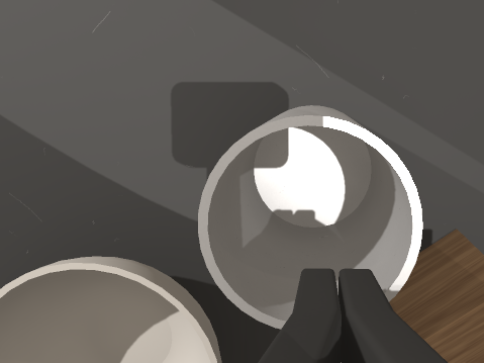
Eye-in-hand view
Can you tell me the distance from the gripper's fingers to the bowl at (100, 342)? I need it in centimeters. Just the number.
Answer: 18.9
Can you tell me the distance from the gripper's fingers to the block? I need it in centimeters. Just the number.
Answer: 7.9
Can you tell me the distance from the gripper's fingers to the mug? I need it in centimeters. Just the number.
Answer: 11.8
